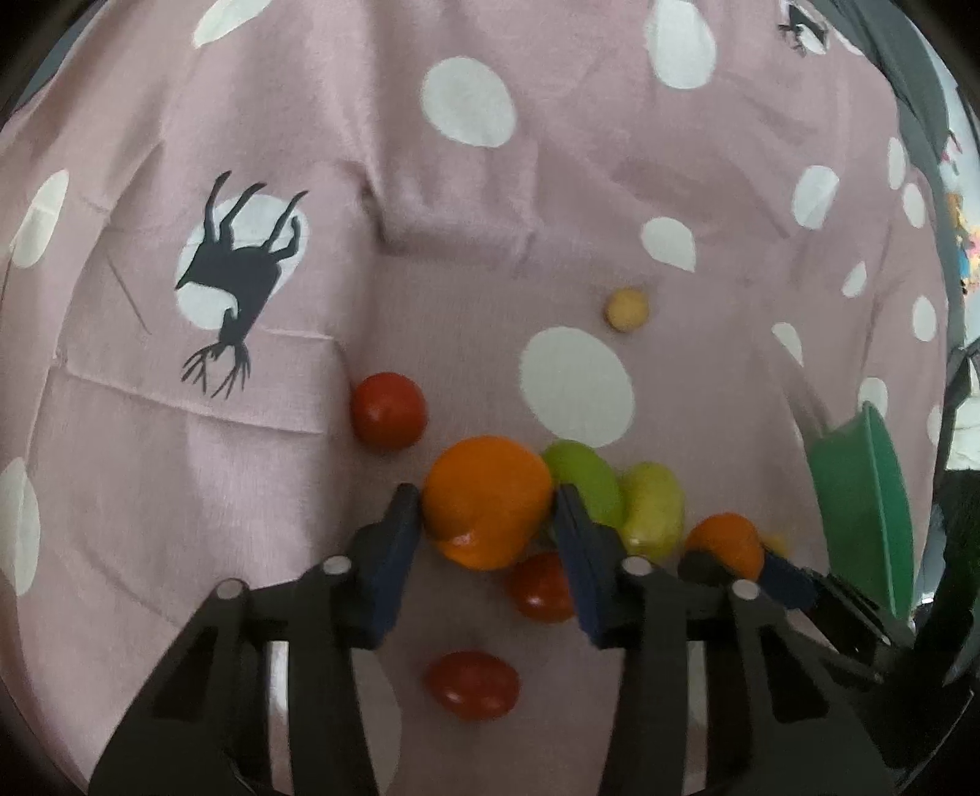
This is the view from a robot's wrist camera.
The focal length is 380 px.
> Could you check which is nearer to the camera, the yellow-green lemon or the orange?
orange
> Width of the orange please. Answer in cm. Digits only.
3.6
